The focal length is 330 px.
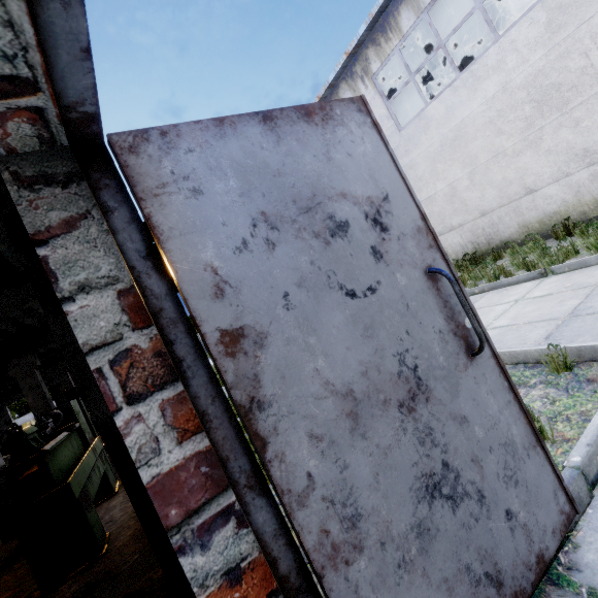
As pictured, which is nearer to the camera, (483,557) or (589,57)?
(483,557)

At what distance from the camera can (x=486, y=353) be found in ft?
5.08

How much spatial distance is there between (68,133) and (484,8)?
1076cm

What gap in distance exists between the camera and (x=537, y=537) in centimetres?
144

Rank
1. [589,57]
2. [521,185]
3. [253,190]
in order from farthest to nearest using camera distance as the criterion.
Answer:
[521,185] > [589,57] > [253,190]

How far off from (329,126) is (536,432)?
1.67m

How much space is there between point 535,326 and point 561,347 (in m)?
1.15

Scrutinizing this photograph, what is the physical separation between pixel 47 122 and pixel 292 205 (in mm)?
792

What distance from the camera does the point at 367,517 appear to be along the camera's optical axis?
1.13 meters

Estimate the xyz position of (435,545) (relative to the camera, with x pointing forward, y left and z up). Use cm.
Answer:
(122, -48, -87)

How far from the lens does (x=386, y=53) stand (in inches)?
395

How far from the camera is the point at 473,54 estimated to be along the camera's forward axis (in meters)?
16.6

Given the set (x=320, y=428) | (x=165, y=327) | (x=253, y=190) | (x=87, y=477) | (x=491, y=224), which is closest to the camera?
(x=165, y=327)

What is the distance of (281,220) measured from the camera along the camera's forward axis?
1.22 m

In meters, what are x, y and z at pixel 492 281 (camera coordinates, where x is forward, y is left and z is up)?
(7.11, -4.07, 0.38)

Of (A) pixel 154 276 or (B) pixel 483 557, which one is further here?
(B) pixel 483 557

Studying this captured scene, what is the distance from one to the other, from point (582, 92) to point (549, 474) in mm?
9098

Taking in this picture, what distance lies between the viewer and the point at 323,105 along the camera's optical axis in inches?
56.8

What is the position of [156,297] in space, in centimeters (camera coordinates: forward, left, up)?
(101, 45, 1)

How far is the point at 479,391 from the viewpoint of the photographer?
148 centimetres

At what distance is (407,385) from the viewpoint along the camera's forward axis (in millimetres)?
1315

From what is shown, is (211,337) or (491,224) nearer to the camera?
(211,337)

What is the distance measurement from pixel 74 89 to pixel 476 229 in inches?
440
